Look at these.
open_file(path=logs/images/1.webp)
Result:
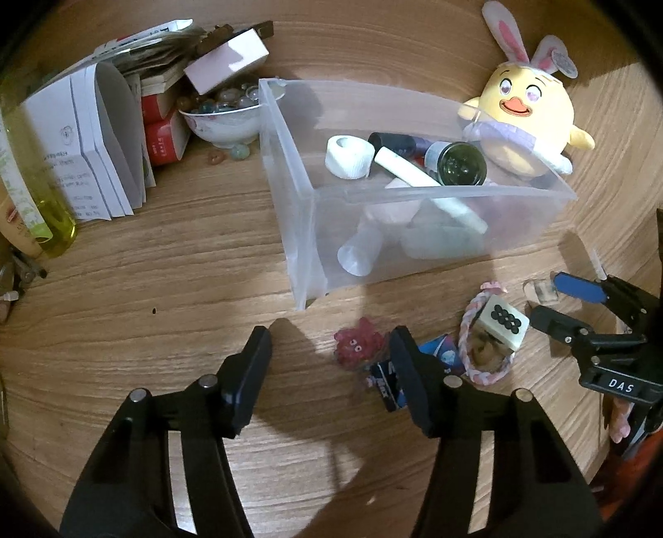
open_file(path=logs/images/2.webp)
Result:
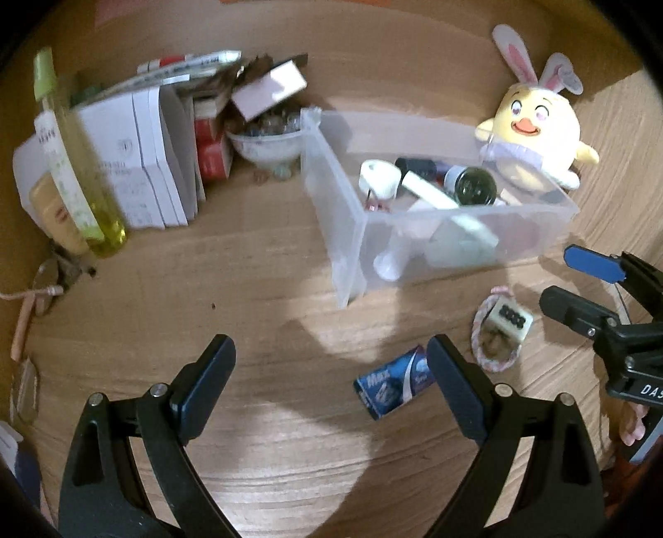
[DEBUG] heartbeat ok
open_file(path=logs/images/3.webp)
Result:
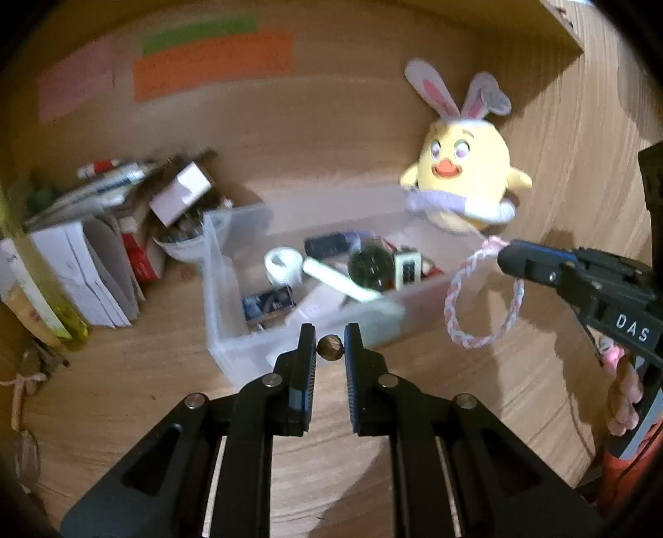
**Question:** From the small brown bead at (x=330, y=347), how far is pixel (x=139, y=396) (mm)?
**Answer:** around 192mm

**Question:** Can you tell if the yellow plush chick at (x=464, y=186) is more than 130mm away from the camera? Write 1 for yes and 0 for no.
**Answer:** 1

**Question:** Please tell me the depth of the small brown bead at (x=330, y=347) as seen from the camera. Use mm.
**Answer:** around 122mm

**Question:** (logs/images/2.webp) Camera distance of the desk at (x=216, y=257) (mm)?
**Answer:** around 190mm

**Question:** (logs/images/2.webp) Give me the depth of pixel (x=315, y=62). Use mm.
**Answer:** around 240mm

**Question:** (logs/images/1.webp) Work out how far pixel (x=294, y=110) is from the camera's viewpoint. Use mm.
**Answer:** around 186mm

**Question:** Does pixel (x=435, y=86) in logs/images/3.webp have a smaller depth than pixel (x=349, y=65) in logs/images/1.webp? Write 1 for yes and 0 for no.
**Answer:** 0

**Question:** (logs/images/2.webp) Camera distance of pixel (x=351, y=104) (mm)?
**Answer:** around 295mm

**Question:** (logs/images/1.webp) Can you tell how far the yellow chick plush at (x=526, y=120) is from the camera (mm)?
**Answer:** around 207mm

